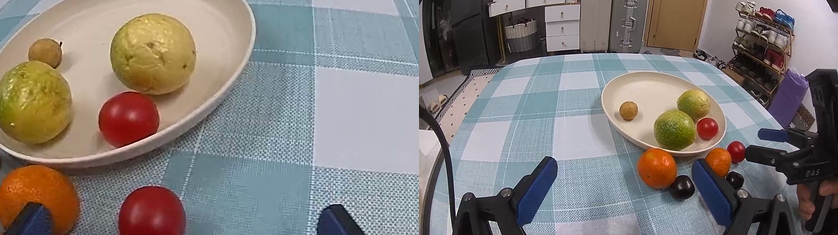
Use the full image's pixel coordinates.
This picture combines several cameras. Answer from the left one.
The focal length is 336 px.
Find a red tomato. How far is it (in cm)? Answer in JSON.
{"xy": [129, 119], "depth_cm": 16.1}
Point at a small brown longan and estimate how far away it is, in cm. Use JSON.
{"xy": [45, 52], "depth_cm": 23.4}
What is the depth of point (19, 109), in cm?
16.0
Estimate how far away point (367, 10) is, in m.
0.236
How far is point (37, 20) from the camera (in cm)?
26.6
